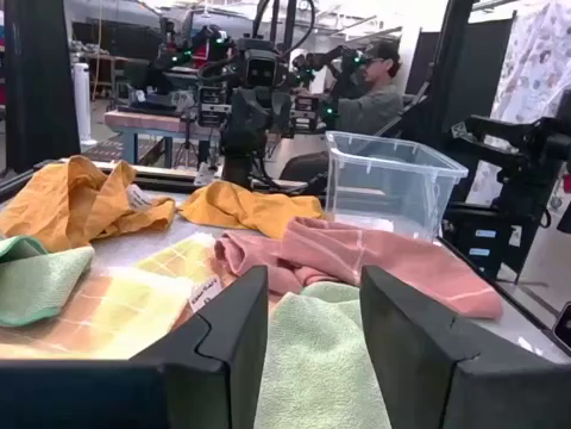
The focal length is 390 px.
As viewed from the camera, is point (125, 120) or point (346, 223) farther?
point (125, 120)

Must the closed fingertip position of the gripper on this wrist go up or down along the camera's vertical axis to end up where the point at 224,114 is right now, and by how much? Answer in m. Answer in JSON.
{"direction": "up", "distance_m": 0.171}

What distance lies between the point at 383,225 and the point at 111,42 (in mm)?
4147

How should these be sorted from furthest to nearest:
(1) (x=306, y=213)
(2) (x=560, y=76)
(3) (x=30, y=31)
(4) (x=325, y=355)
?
(3) (x=30, y=31), (2) (x=560, y=76), (1) (x=306, y=213), (4) (x=325, y=355)

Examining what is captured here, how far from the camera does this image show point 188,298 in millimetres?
371

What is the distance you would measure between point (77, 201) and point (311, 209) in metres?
0.371

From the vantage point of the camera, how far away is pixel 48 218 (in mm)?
469

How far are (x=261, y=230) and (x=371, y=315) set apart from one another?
0.534 m

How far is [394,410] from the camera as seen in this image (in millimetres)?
84

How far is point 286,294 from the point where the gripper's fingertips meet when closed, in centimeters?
29.6

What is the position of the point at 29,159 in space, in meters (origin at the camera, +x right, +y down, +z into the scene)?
(-2.105, -0.454, 3.130)

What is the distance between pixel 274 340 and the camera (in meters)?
0.376

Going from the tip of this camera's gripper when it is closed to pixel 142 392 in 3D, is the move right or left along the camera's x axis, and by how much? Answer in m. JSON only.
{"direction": "left", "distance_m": 0.023}

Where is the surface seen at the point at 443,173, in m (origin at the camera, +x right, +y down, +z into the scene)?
(0.221, -0.058, 0.541)

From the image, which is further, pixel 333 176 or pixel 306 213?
pixel 306 213

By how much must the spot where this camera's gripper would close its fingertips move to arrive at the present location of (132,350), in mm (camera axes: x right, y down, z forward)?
(-137, 93, 208)

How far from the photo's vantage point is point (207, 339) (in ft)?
0.212

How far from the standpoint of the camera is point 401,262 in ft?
1.711

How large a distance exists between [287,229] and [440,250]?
24.0 centimetres

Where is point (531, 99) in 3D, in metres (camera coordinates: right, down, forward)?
(1.126, -0.526, 1.758)

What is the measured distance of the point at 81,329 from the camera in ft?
1.090

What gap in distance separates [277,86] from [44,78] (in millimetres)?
3185

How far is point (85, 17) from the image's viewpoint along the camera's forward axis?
3.759 m

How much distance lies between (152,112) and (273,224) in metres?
1.531

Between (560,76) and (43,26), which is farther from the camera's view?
(43,26)

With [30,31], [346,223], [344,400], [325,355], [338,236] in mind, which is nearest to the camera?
[344,400]

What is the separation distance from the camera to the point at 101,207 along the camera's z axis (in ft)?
1.668
